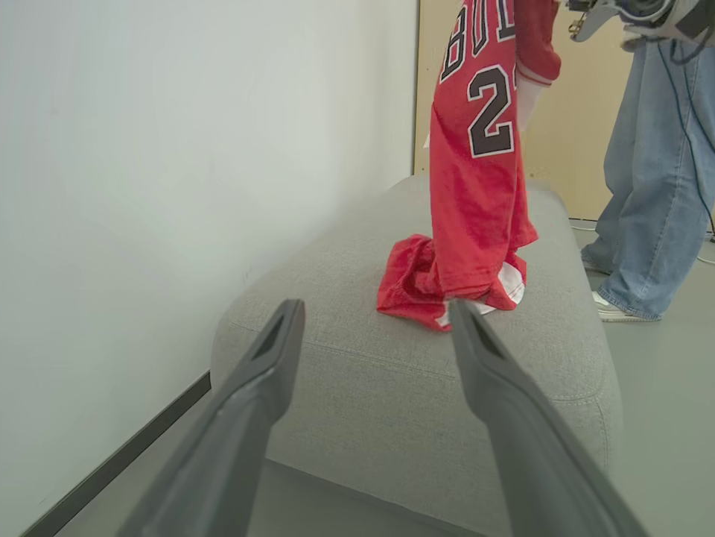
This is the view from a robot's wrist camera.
Who is nearer to the camera, the person at pixel (x=651, y=165) or the point at (x=300, y=83)? person at pixel (x=651, y=165)
Estimate depth: the point at (x=80, y=71). Measure in centimetres. Just the number. 57.8
hey which is further back, the point at (x=281, y=105) or the point at (x=392, y=77) point at (x=392, y=77)
Not the pixel distance, the real one: how far is the person at pixel (x=651, y=165) from the point at (x=360, y=295) (centimetres)? Just the number. 87.6
